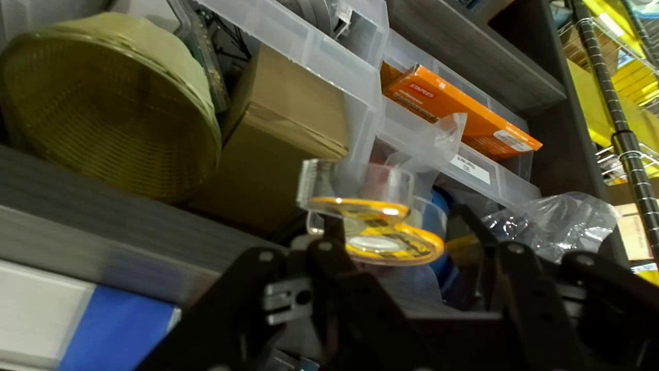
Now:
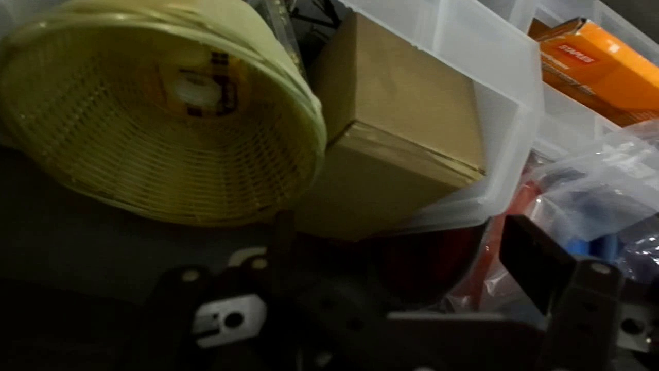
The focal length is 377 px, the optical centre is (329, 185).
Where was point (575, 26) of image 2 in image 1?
[413, 69]
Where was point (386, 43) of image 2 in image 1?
[281, 64]
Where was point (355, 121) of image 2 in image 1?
[251, 102]
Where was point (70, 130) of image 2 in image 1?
[51, 112]
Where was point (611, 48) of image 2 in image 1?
[440, 85]
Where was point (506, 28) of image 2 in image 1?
[356, 59]
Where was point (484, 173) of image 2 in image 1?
[347, 150]
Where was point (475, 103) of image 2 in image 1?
[344, 109]
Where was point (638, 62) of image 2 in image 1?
[461, 97]
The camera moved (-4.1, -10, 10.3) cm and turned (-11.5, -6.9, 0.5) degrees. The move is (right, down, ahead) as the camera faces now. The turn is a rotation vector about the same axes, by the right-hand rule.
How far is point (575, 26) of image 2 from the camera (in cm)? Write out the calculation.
In image 1: (413, 69)
Lens distortion: small
With the camera's turn undone = (413, 69) rotated by (11.5, 6.9, -0.5) degrees = (471, -28)
Parallax in x = 471 - 575 = -104 px
Pixels from centre = 471 - 329 = 142 px
Depth = (focal length * move right - pixels from centre * move ahead) / parallax = (377 * (-4.1) - 142 * 10.3) / (-104) = (-1545.7 - 1462.6) / (-104) = -3008.3 / (-104) = 28.9 cm
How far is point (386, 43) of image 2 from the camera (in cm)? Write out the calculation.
In image 1: (281, 64)
Lens distortion: small
With the camera's turn undone = (281, 64) rotated by (11.5, 6.9, -0.5) degrees = (323, -25)
Parallax in y = -25 - 43 = -68 px
Pixels from centre = -25 - 185 = -210 px
Depth = (focal length * move down - pixels from centre * move ahead) / parallax = (377 * (-10) - (-210) * 10.3) / (-68) = (-3770 - (-2163)) / (-68) = -1607 / (-68) = 23.6 cm
